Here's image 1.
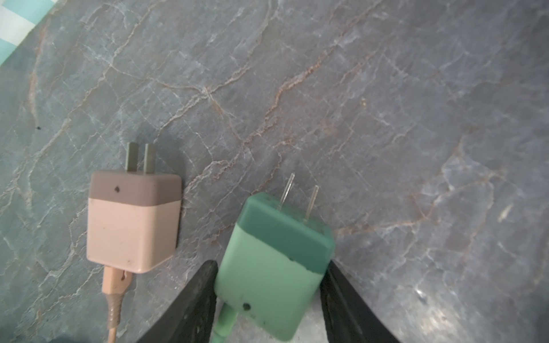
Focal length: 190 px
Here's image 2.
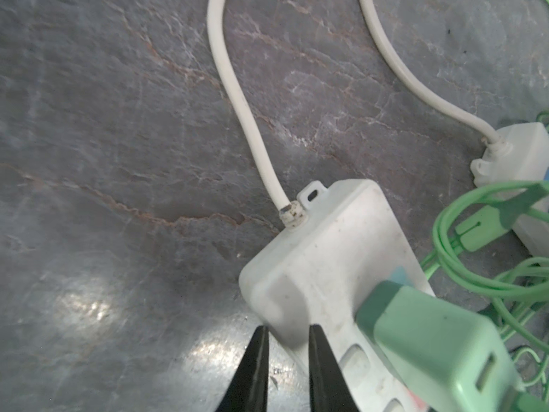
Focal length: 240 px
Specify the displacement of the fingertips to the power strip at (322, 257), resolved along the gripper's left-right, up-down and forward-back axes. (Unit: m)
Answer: 0.016m to the right, 0.024m up and 0.019m forward in the gripper frame.
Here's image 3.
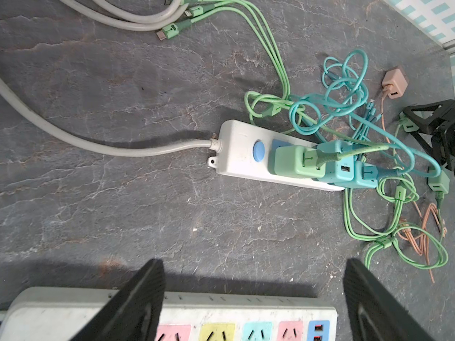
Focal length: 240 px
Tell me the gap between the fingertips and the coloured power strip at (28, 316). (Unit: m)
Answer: Looks like 0.154m.
